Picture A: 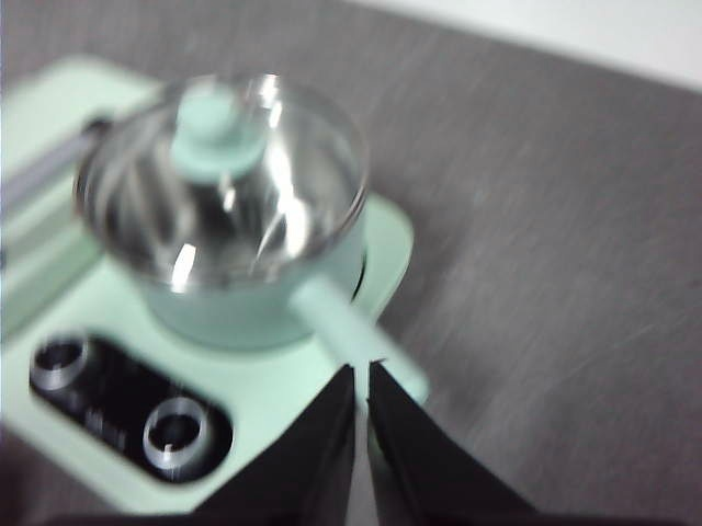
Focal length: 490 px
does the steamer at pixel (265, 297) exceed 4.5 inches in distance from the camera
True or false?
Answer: True
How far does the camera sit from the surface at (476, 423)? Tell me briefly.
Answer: Looks like 13.4 inches.
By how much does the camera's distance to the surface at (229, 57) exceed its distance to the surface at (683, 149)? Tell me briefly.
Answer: That's about 3.2 inches.
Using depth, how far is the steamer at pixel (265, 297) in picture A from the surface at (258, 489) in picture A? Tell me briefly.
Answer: Best guess: 7.2 inches.
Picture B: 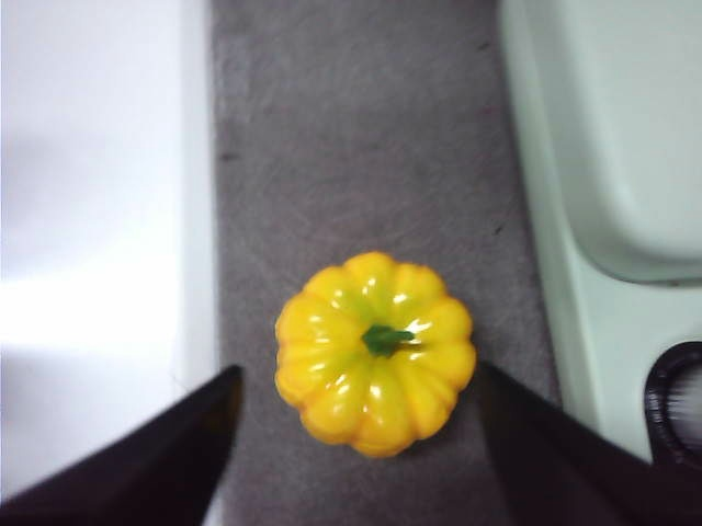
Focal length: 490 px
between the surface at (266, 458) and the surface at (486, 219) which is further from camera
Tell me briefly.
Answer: The surface at (486, 219) is further away.
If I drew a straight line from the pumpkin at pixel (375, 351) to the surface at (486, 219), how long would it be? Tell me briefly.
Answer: Around 4.3 inches.
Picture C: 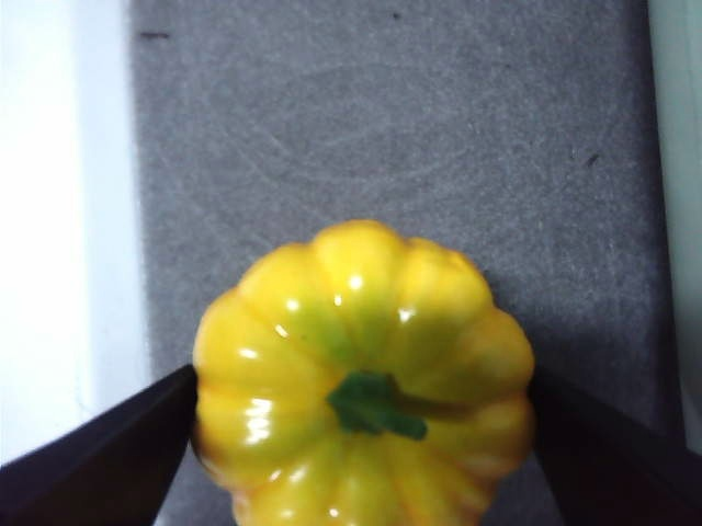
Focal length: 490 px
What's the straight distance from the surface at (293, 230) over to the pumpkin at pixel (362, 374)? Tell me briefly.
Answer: Looks like 2.8 inches.
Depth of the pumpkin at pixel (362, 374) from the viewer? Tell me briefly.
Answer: About 3.6 inches.
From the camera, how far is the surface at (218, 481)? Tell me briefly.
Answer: Roughly 3.7 inches from the viewpoint.
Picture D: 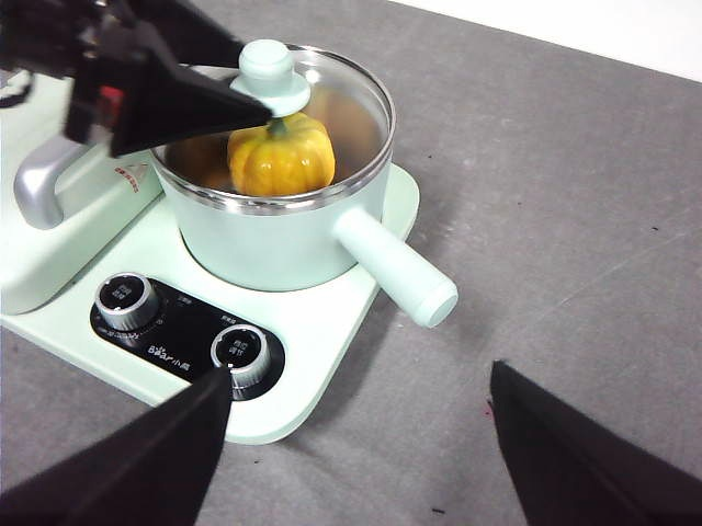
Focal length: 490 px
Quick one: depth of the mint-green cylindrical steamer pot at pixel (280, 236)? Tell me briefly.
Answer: 11.6 inches, roughly.
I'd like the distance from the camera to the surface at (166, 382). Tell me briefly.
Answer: Its depth is about 11.7 inches.
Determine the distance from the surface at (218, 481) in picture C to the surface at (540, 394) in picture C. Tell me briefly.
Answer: The distance is about 2.7 inches.
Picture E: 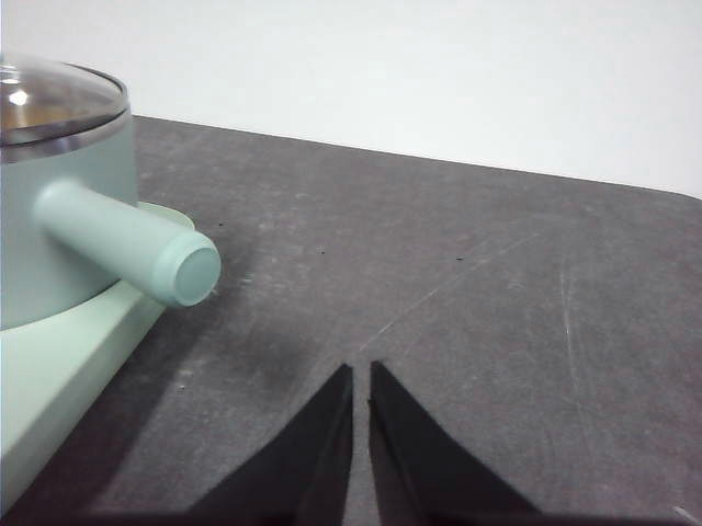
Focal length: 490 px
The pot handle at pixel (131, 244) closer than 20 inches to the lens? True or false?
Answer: True
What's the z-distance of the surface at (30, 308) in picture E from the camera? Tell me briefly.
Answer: 9.2 inches.
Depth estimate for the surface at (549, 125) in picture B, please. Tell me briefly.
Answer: 8.2 inches from the camera.
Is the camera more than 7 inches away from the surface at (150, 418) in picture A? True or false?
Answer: True
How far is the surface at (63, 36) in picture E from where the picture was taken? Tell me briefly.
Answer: It's roughly 26.5 inches from the lens.
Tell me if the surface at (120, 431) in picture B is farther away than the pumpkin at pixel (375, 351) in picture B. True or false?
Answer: True
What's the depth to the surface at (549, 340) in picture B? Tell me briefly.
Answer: 9.6 inches or so.
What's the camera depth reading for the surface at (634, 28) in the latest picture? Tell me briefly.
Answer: Roughly 23.9 inches from the viewpoint.
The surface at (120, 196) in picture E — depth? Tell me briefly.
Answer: I'd say 10.3 inches.
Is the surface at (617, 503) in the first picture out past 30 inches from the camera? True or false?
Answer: False
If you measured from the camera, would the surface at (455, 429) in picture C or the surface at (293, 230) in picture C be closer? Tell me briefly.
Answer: The surface at (455, 429) in picture C, it seems.
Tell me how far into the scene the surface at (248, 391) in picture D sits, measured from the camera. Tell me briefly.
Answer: I'd estimate 11.6 inches.
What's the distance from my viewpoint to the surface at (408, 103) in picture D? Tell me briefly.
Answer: Roughly 22.5 inches from the viewpoint.
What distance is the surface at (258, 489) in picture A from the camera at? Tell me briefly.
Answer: I'd say 2.8 inches.
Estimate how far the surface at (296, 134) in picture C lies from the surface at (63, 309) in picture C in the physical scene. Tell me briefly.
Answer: Around 3.4 inches, point to point.
